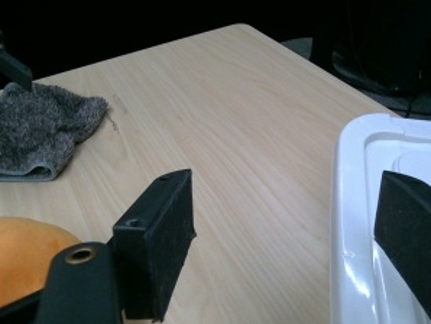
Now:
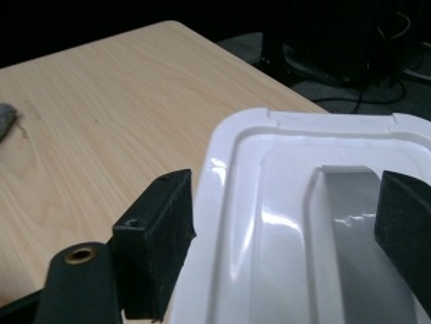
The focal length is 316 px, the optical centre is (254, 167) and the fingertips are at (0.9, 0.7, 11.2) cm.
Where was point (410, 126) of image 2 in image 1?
out of view
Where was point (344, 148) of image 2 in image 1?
out of view
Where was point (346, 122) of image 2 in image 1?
out of view
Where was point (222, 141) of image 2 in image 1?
[351, 144]
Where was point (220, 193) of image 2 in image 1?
[363, 196]
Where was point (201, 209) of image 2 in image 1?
[347, 210]
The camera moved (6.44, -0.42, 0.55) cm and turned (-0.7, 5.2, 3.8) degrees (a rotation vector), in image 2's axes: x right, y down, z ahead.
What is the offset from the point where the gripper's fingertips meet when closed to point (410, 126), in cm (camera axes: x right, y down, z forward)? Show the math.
Same point in image 1: out of view, so can't triangulate
Depth by eye ≈ 22.3 cm
Right of the camera = (x − centre x) × depth / focal length = (410 − 254) × 22.3 / 316 = 11.0 cm
Down from the camera = (y − centre y) × depth / focal length = (126 − 167) × 22.3 / 316 = -2.9 cm
Offset = (right, down, depth) − fingertips = (11.0, -2.9, 22.3) − (0.9, 0.7, 11.2) = (10.1, -3.6, 11.1) cm
Would the fingertips close on that exact spot? no
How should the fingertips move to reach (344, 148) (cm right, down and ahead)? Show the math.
Same point in image 1: out of view, so can't triangulate
Depth by eye ≈ 21.4 cm
Right of the camera = (x − centre x) × depth / focal length = (344 − 254) × 21.4 / 316 = 6.1 cm
Down from the camera = (y − centre y) × depth / focal length = (148 − 167) × 21.4 / 316 = -1.3 cm
Offset = (right, down, depth) − fingertips = (6.1, -1.3, 21.4) − (0.9, 0.7, 11.2) = (5.2, -2.0, 10.2) cm
Would the fingertips close on that exact spot? no
